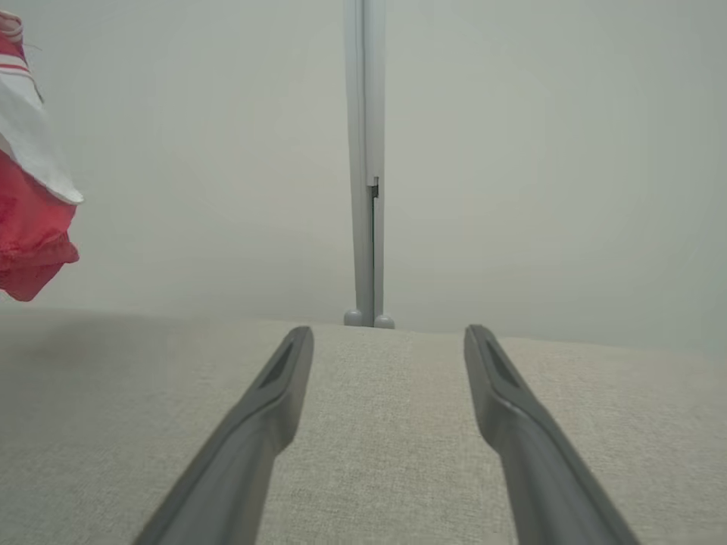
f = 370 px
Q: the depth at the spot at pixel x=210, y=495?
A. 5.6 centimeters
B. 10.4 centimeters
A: A.
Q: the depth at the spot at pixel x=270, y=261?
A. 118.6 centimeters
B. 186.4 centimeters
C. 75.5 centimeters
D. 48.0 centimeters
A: C.
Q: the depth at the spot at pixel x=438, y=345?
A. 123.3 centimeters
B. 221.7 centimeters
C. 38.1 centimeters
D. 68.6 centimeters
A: C.
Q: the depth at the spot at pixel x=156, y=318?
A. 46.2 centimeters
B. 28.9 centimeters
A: A.
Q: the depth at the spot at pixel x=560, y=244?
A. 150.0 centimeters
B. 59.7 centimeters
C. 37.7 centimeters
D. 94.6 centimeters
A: B.
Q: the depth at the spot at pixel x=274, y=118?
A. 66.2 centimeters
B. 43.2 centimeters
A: A.
